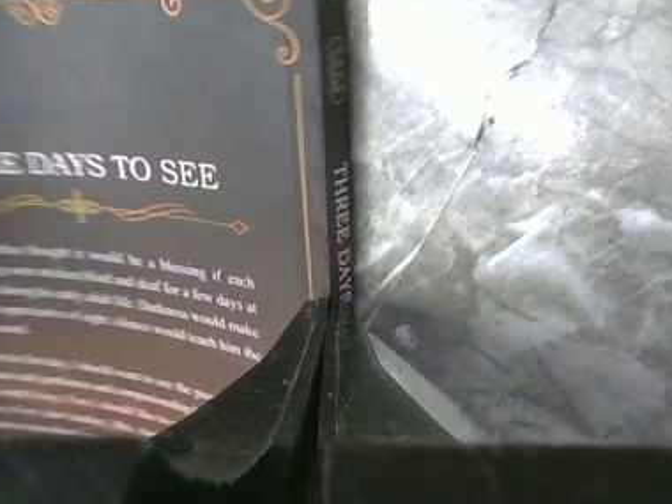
Point 389,80 lies at roughly 5 inches from the camera.
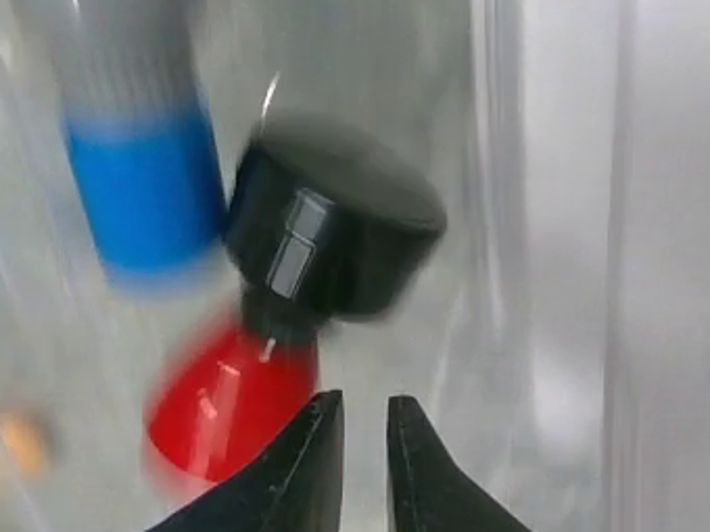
Point 207,126 lies at roughly 6 inches from the camera.
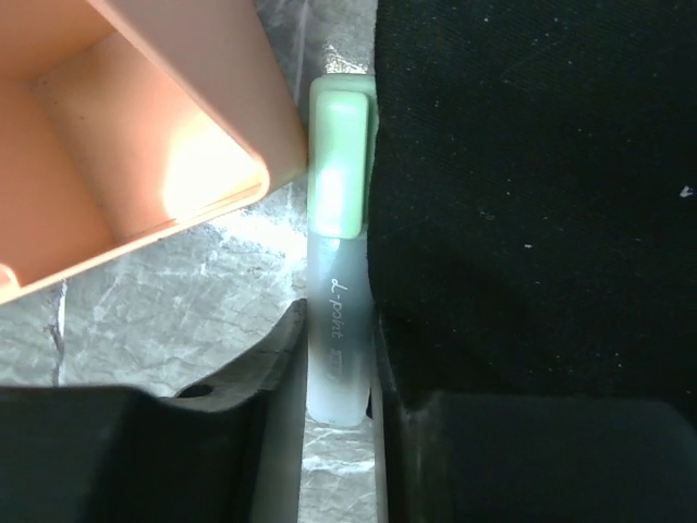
Point 558,38 lies at roughly 4 inches from the camera.
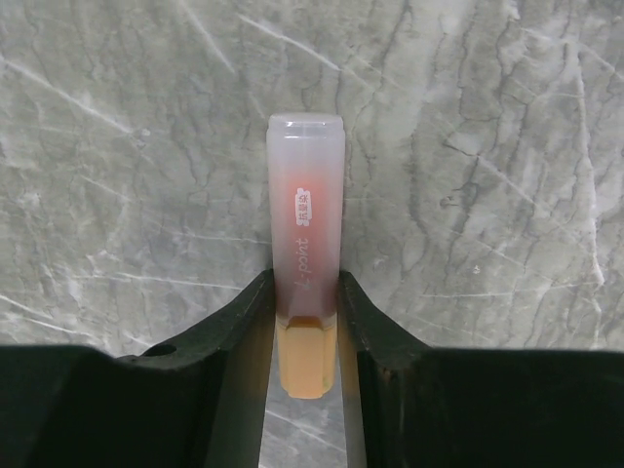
Point 342,30 lies at roughly 4 inches from the camera.
